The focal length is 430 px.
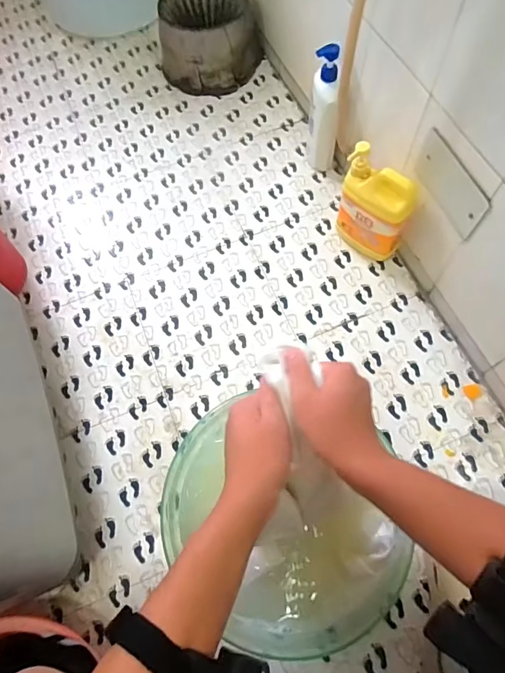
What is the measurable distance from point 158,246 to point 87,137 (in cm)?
43.0

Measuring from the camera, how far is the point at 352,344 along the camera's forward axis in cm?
91.0

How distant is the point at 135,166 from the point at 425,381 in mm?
894

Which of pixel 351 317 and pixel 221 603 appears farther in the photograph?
pixel 351 317

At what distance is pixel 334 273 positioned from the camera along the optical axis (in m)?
0.974

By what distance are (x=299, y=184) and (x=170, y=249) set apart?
361mm

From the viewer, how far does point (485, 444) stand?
0.821m

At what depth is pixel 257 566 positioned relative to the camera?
1.874 feet

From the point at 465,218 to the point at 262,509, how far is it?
2.039 ft

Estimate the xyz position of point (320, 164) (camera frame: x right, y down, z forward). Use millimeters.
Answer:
(172, -431, 1079)

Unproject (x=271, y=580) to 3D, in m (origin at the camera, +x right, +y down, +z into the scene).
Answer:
(0.025, 0.322, 0.570)

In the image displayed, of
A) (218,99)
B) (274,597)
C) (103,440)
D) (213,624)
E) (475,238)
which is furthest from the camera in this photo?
(218,99)

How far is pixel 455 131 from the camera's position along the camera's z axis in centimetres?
67.8

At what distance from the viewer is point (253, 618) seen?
0.553 m

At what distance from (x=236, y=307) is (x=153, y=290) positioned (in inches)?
7.86

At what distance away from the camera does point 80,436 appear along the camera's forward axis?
0.860 meters

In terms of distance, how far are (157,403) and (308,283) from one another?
42.1cm

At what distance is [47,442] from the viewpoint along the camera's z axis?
688 millimetres

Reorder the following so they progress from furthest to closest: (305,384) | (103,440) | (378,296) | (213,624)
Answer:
1. (378,296)
2. (103,440)
3. (305,384)
4. (213,624)

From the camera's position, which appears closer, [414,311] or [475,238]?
[475,238]

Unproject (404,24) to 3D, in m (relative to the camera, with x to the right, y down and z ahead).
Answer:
(0.248, -0.510, 0.700)

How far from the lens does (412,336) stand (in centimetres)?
90.4

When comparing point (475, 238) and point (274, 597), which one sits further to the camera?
point (475, 238)
